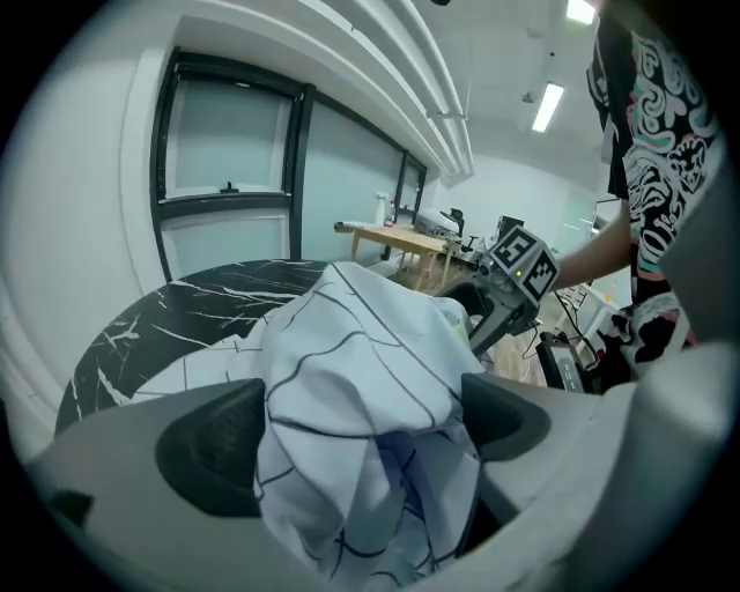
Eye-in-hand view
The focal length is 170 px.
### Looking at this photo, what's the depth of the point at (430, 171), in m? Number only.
2.645

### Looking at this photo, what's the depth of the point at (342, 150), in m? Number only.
1.286

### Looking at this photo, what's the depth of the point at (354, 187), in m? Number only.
1.606

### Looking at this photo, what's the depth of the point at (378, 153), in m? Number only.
1.656

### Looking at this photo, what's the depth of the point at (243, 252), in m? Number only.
1.030

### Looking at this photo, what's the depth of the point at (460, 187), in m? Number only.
3.179

